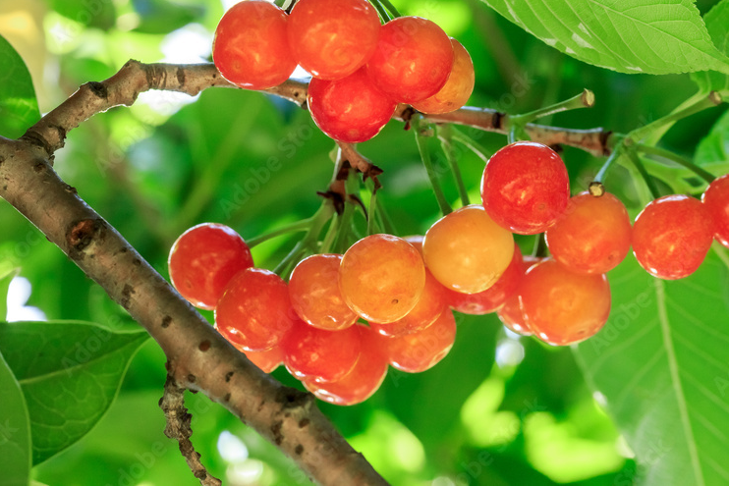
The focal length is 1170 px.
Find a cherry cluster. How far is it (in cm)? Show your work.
Position in the image: (345, 60)
Edges: (215, 34), (473, 83)
Size in pixels = √((473 − 215)² + (83 − 34)²) = 263 px
Real size ≈ 5.8 cm
Distance from the camera = focal length × real size / size in pixels = 1170 × 5.8 / 263 = 25.8 cm
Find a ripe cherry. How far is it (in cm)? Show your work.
Position in the image: (525, 188)
Edges: (524, 141), (526, 233)
Size in pixels = √((526 − 524)² + (233 − 141)²) = 92 px
Real size ≈ 2.1 cm
Distance from the camera = focal length × real size / size in pixels = 1170 × 2.1 / 92 = 26.7 cm
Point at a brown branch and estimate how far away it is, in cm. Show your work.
Position in the image: (290, 88)
Edges: (30, 128), (608, 132)
Size in pixels = √((608 − 30)² + (132 − 128)²) = 578 px
Real size ≈ 13.9 cm
Distance from the camera = focal length × real size / size in pixels = 1170 × 13.9 / 578 = 28.1 cm
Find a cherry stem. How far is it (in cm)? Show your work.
Position in the image: (430, 165)
Edges: (415, 118), (446, 214)
Size in pixels = √((446 − 415)² + (214 − 118)²) = 101 px
Real size ≈ 2.6 cm
Distance from the camera = focal length × real size / size in pixels = 1170 × 2.6 / 101 = 30.1 cm
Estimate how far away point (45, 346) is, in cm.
31.7
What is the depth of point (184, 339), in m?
0.26
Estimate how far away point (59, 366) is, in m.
0.32
